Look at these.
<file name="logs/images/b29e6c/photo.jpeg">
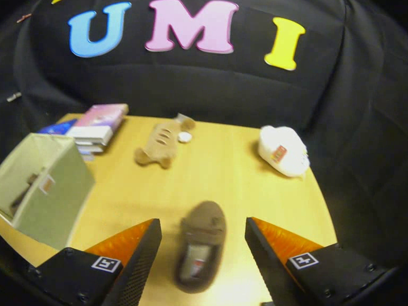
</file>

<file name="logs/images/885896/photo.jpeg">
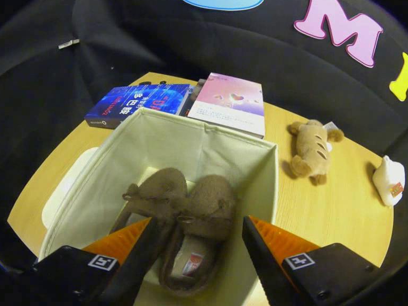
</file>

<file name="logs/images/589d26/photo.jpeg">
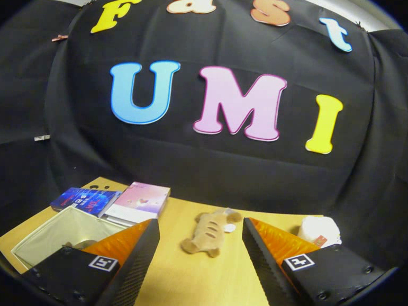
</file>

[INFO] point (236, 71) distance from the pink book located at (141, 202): 65 centimetres
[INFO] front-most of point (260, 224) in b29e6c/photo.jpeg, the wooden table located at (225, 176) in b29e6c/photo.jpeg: Point (260, 224) in b29e6c/photo.jpeg
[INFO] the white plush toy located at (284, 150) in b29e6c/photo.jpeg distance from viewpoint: 41 centimetres
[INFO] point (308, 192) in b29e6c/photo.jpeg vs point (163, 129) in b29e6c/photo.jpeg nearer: Point (308, 192) in b29e6c/photo.jpeg
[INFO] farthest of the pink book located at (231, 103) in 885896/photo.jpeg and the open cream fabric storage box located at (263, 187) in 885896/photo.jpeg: The pink book
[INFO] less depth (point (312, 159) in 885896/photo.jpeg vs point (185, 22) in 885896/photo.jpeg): Point (312, 159) in 885896/photo.jpeg
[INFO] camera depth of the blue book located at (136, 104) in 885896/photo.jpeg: 39 centimetres
